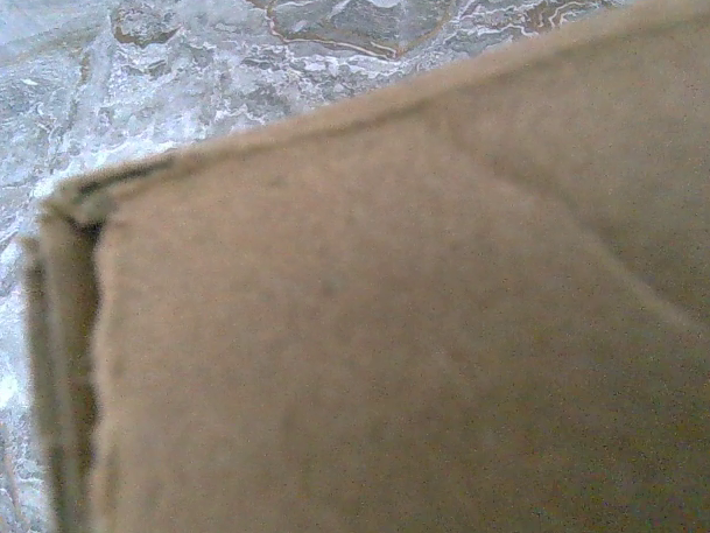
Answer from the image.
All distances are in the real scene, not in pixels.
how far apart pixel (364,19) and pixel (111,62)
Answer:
About 150 mm.
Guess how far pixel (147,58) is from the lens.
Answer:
About 255 mm.
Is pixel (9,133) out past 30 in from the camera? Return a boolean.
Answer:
False
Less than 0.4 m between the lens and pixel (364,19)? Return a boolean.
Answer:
True
